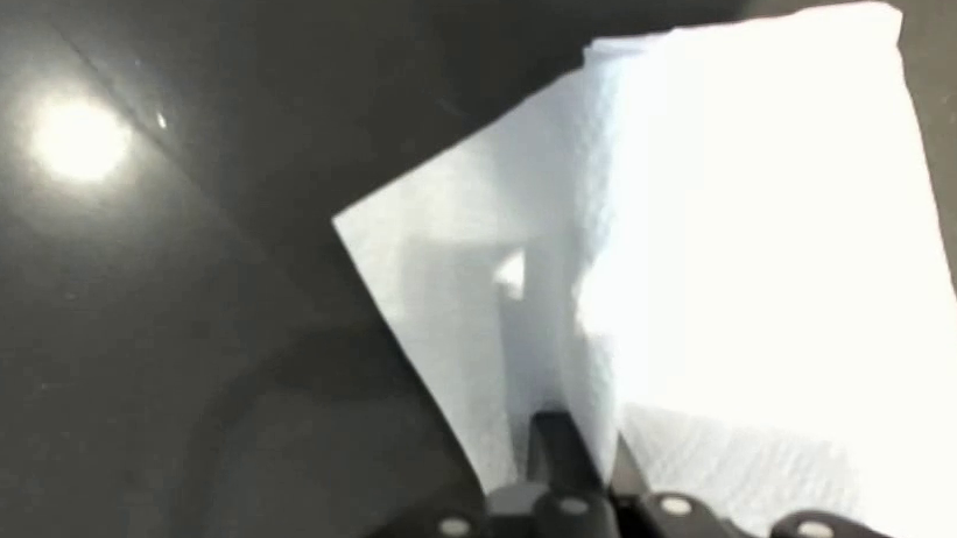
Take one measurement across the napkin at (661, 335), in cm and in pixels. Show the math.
Physical size: about 10.5 cm
Endpoints: (424, 383), (949, 278)
Size in the image = sqrt((949 - 424)^2 + (383 - 278)^2) = 535 px
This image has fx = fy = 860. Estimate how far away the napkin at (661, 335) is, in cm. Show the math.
Depth = focal length * physical size / size in the image = 860 * 10.5 / 535 = 16.9 cm
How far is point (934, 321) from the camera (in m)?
0.167
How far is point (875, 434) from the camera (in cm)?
16.8
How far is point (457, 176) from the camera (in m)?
0.158
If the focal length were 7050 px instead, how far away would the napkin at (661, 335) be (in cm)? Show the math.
Depth = focal length * physical size / size in the image = 7050 * 10.5 / 535 = 138.4 cm
